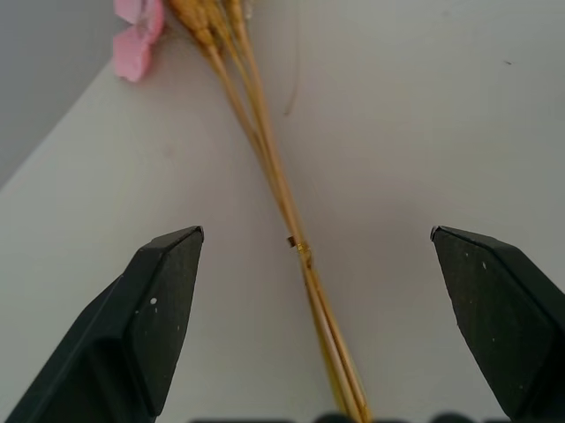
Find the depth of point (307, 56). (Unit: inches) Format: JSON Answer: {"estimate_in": 6.2}
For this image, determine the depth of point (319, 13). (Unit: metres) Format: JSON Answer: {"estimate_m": 0.159}
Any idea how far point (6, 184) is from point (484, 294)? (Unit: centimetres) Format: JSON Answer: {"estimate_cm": 23.0}
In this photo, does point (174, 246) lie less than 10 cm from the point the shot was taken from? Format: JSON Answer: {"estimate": true}
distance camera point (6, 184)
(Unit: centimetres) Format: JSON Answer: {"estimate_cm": 18.8}
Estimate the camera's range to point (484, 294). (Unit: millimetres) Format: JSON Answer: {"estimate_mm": 78}
